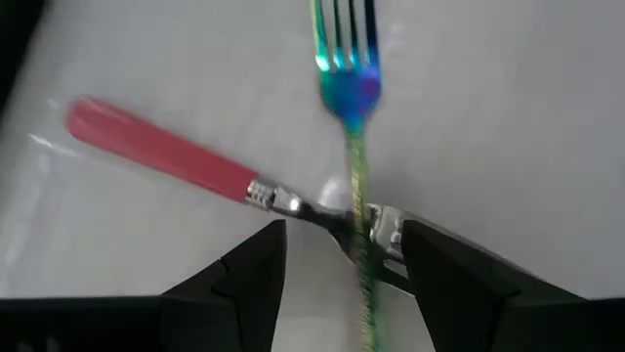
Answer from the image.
To make more packing room between the gripper and the red-handled fork near (161, 157), which direction should the red-handled fork near (161, 157) be pushed, as seen from the camera, left or right?
left
Would a coin placed midway between the red-handled fork near (161, 157) and the blue-green fork near (350, 108) be on the left of the blue-green fork near (350, 108) in the photo?
yes
